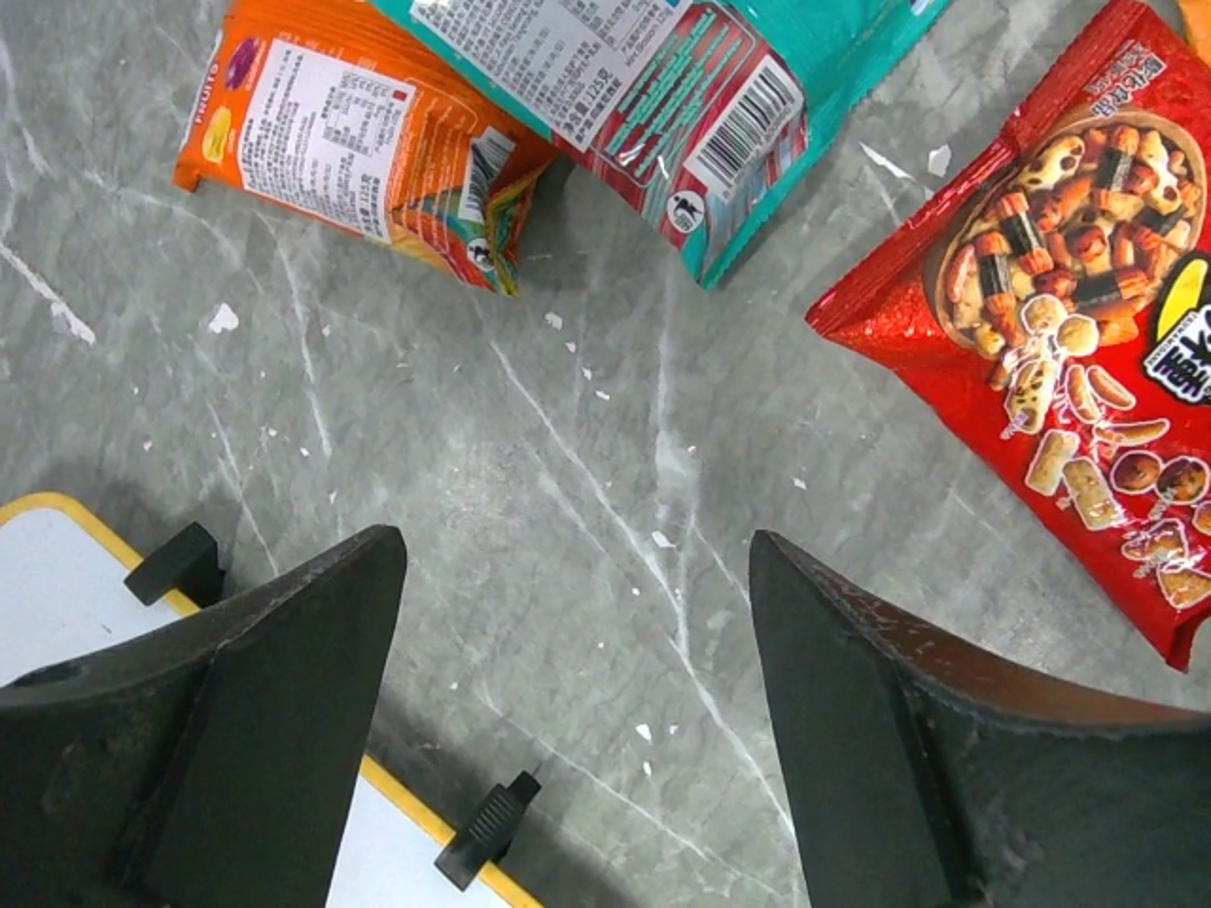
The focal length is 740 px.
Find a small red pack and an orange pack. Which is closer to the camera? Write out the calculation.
Small red pack: at (1035, 303), depth ≈ 18.8 cm
Orange pack: at (326, 112), depth ≈ 22.3 cm
Depths: 18.8 < 22.3
Closer: small red pack
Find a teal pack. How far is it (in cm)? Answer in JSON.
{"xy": [701, 104], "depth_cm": 20.0}
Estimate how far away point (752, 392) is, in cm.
23.8
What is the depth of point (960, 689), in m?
0.072
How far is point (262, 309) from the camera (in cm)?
28.2
